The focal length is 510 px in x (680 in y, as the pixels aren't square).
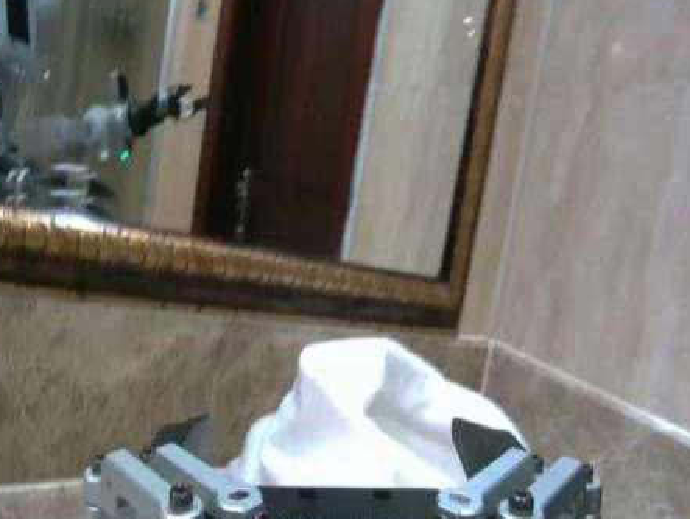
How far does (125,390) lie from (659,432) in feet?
1.66

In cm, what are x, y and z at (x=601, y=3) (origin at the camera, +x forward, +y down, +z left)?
(64.3, -23.4, -31.1)

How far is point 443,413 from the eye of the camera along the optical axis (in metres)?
0.45

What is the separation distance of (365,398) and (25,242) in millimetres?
266

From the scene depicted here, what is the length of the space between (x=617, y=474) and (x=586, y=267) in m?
0.18

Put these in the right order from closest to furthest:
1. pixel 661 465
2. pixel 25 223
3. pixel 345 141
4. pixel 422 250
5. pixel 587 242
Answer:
1. pixel 25 223
2. pixel 661 465
3. pixel 587 242
4. pixel 422 250
5. pixel 345 141

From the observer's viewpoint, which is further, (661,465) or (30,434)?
(661,465)

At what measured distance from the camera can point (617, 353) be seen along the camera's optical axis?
0.58 metres

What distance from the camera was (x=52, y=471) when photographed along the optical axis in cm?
35.9

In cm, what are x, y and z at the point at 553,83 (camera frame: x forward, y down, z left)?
(67.6, -17.0, -26.7)

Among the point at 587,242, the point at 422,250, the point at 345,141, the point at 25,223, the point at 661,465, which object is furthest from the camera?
the point at 345,141

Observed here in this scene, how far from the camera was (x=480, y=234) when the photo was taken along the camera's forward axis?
0.64 m

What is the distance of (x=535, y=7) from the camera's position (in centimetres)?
67.7

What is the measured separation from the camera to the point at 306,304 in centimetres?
48.4

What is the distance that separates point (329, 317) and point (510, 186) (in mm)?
310

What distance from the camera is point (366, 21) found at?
2.926ft

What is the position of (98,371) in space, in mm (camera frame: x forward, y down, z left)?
(374, 64, 188)

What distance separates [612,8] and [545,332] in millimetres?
302

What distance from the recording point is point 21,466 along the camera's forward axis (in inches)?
13.65

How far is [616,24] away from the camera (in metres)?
0.63

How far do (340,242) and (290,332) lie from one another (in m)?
0.44

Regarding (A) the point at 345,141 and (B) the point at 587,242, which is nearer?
(B) the point at 587,242

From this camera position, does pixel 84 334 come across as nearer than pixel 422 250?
Yes
